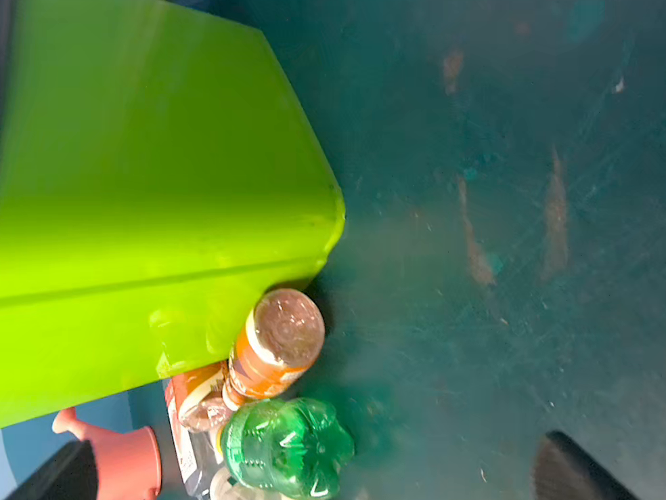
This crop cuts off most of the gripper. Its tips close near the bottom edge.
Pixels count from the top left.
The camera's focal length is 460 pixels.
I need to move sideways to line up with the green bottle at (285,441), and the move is 0.007 meters to the left.
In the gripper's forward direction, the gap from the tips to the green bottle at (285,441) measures 0.148 meters.
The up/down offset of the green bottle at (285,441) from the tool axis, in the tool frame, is 0.190 meters down.
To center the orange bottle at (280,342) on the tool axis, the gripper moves 0.010 meters to the left and 0.141 meters down.
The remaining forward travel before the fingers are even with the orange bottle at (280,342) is 0.184 meters.
